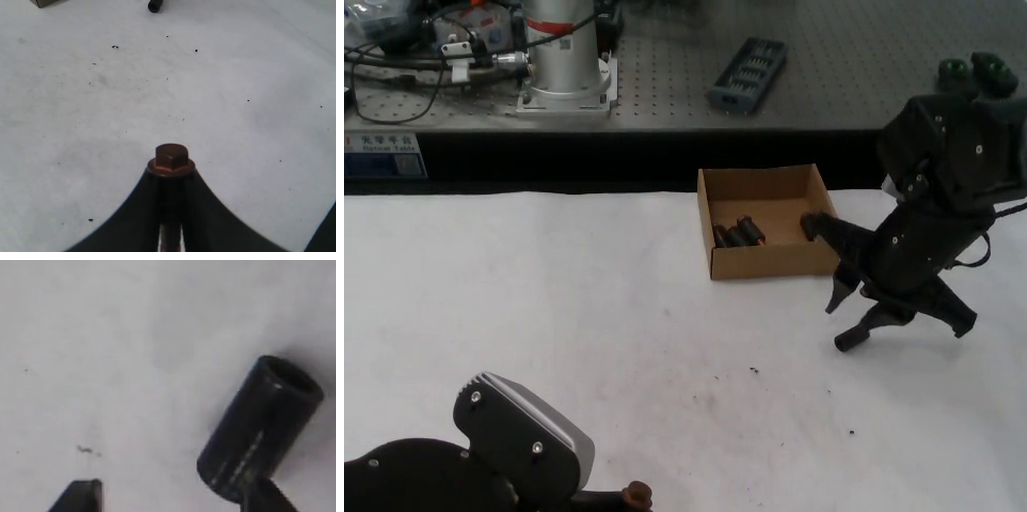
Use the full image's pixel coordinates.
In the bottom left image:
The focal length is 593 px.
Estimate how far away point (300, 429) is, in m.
0.141
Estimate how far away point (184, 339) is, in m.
0.156
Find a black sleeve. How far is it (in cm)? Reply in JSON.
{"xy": [262, 429], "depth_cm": 13.9}
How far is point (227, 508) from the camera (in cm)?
16.5
